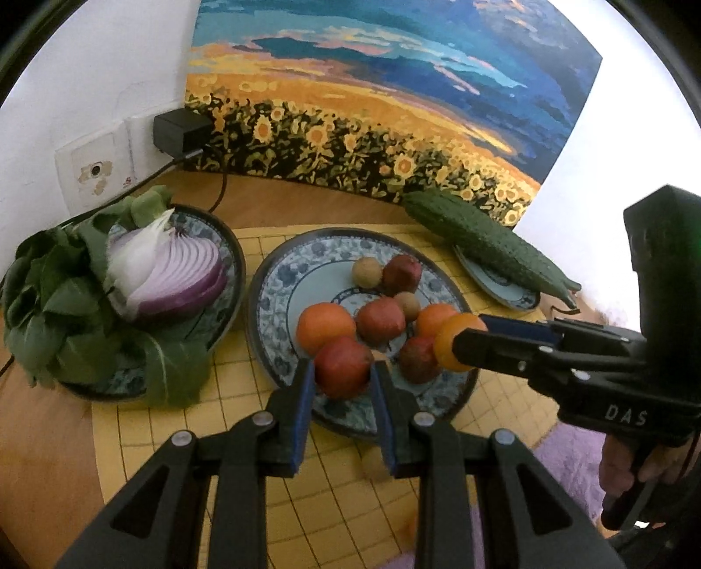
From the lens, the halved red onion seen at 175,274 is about 12.2 centimetres away.
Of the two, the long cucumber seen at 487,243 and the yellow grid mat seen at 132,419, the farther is the long cucumber.
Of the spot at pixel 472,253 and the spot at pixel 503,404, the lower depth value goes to the spot at pixel 503,404.
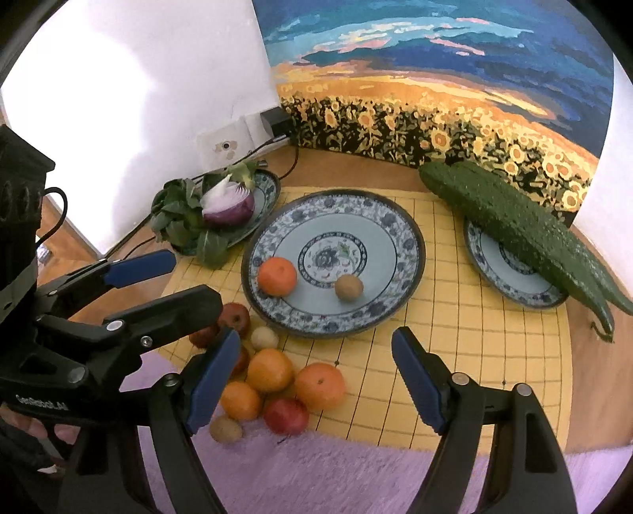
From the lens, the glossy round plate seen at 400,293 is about 19.2 centimetres away.
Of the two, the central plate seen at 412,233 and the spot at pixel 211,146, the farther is the spot at pixel 211,146.
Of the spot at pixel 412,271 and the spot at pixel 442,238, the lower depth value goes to the spot at pixel 412,271.
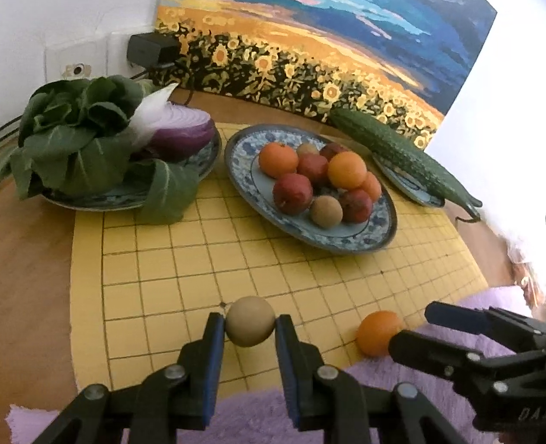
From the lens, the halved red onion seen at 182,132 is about 16.8 centimetres away.
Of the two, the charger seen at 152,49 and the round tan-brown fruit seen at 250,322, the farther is the charger.
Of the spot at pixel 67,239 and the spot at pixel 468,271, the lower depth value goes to the spot at pixel 67,239.
